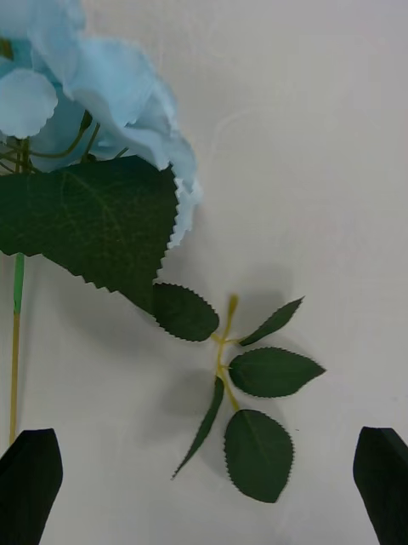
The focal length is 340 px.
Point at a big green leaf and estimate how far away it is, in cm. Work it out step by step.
Location: (257, 455)
Edges: (224, 448), (291, 463)
Apparent size = √((291 - 224)² + (463 - 448)²) = 69 px
Actual size ≈ 4.3 cm
Depth = focal length · actual size / apparent size = 340 · 4.3 / 69 = 21.2 cm
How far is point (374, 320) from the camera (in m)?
0.203
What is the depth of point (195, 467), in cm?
21.3
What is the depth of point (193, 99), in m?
0.185
